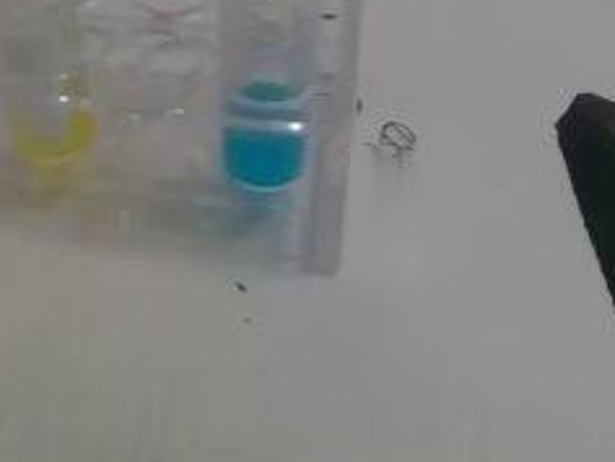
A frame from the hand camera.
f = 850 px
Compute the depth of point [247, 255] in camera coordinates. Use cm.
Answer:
29.8 cm or so.
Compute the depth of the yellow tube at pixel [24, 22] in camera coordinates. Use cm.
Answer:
22.9 cm or so.
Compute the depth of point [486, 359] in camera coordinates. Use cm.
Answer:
28.2 cm or so.
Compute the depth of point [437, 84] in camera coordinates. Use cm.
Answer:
35.7 cm or so.
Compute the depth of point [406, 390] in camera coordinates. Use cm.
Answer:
27.3 cm or so.
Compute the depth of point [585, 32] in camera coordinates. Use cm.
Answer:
38.5 cm or so.
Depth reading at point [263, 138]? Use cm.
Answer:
Depth: 26.1 cm.
